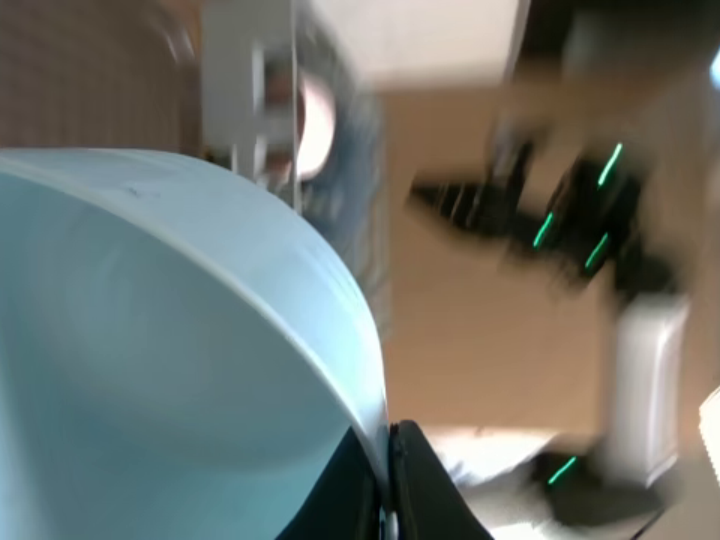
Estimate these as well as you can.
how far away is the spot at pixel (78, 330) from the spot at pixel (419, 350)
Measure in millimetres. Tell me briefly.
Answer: 1011 millimeters or so.
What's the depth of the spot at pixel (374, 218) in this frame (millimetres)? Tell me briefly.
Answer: 979 millimeters.
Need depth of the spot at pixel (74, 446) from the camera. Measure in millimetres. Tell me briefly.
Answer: Close to 141 millimeters.
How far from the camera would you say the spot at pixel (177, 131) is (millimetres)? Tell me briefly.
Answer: 470 millimeters, roughly.
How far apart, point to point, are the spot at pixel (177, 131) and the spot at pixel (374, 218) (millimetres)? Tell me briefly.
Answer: Around 549 millimeters, point to point.
